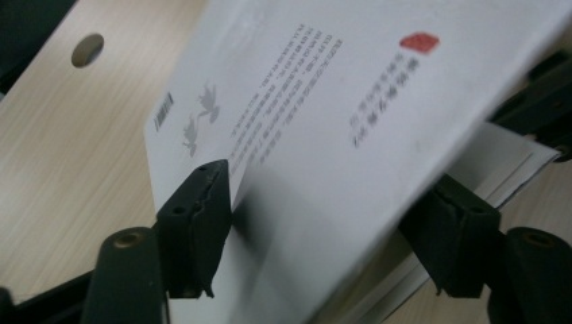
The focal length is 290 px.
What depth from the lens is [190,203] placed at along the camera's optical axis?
0.253ft

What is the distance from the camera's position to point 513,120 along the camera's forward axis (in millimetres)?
117

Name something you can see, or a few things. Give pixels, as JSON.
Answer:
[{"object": "white book", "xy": [351, 135]}]

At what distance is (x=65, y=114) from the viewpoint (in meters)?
0.325

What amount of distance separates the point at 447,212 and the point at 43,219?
356mm

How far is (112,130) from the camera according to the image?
295 millimetres

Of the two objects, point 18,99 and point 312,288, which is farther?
point 18,99

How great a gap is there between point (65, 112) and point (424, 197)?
382mm

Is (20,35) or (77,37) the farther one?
(20,35)

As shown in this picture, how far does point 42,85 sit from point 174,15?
7.51 inches

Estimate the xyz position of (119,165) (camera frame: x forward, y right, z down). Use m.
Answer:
(0.278, -0.159, 0.003)

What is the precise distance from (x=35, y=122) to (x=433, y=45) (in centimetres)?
41.8

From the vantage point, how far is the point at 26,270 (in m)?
0.275

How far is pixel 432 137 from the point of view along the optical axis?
71 mm

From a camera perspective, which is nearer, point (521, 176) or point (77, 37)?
point (521, 176)

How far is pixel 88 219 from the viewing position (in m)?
0.270

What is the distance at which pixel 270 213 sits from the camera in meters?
0.099

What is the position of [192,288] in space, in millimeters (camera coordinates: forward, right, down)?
(74, -24, 32)
